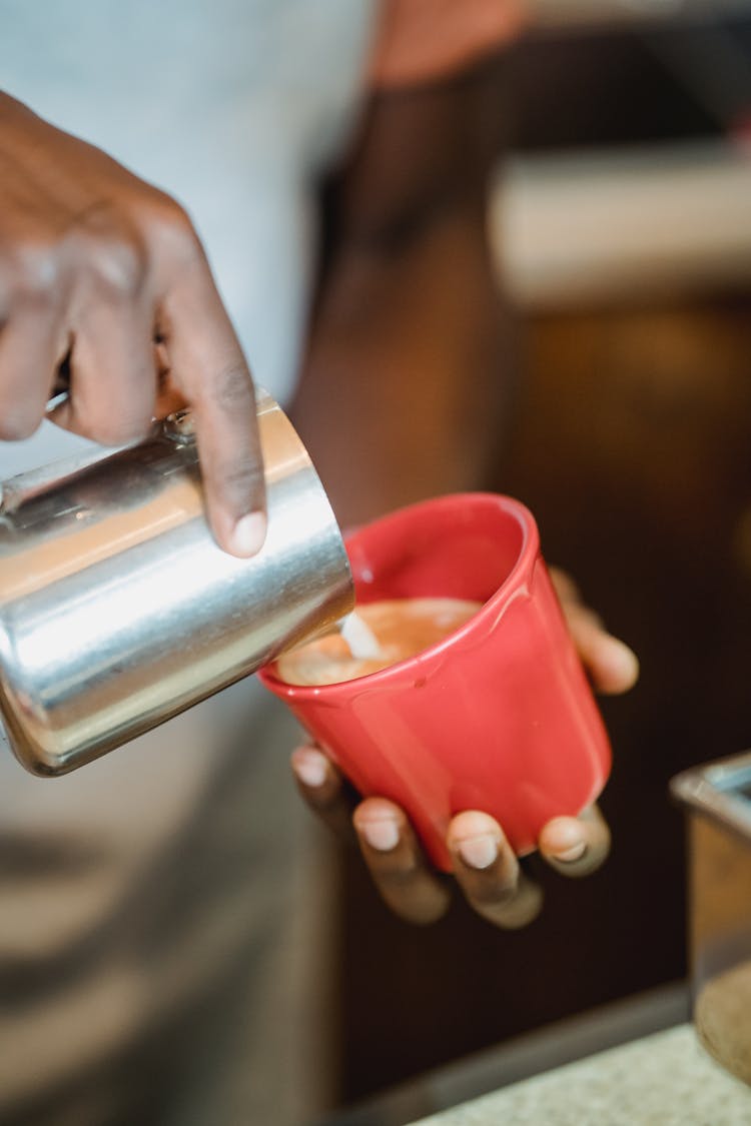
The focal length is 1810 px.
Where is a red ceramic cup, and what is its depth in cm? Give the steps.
Position in the image: (467, 683)
Endpoints: (436, 500), (517, 852)
Apparent size = √((517 − 436)² + (852 − 500)²) = 361 px
Physical size ≈ 9.9 cm
Distance = focal length × physical size / apparent size = 1810 × 9.9 / 361 = 49.6 cm
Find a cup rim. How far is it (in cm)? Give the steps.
Position in the image: (450, 639)
Endpoints: (289, 700), (526, 507)
Apparent size = √((526 − 289)² + (700 − 507)²) = 306 px
Physical size ≈ 8.1 cm
Distance = focal length × physical size / apparent size = 1810 × 8.1 / 306 = 47.9 cm
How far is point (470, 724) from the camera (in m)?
0.481
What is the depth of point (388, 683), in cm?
46.6
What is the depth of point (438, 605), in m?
0.567
